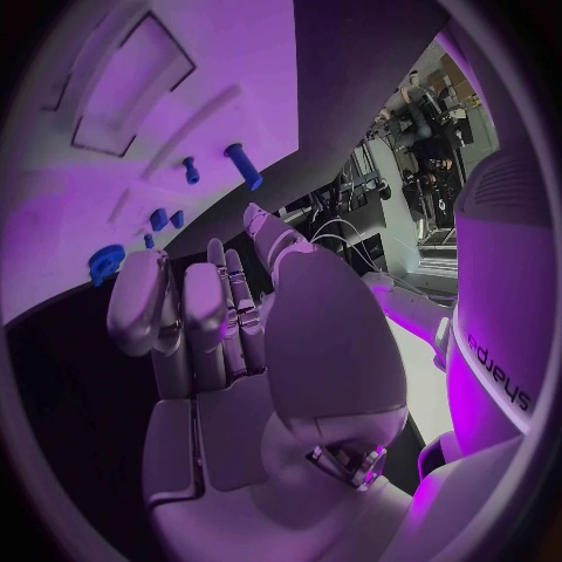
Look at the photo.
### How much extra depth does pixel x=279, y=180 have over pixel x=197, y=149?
It's 22.8cm farther away.

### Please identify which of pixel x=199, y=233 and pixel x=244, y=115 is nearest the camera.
Pixel x=244, y=115, I think.

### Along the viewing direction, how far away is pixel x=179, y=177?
14.0cm from the camera.

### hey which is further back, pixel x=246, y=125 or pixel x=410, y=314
Pixel x=410, y=314 is further away.

